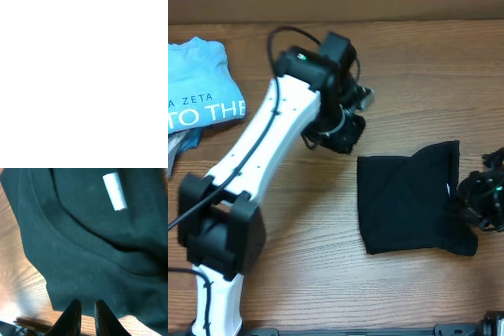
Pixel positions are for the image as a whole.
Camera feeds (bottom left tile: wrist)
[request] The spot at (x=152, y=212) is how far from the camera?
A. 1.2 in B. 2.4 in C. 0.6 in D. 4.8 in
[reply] D
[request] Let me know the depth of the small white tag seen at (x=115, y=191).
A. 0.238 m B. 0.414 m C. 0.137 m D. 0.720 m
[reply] C
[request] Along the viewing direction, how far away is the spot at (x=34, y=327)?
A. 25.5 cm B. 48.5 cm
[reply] B
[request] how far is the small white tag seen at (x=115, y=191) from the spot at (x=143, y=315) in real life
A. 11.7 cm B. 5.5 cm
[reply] A
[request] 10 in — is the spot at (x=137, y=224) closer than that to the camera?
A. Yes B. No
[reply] A
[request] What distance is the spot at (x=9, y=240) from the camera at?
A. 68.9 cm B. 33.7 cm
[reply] B
